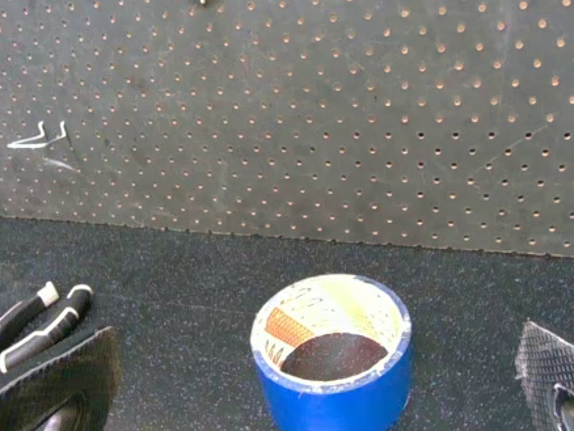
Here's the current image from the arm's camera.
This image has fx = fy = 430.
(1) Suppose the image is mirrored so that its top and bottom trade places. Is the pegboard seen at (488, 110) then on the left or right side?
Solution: right
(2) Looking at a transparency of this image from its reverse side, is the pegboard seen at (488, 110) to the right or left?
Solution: left
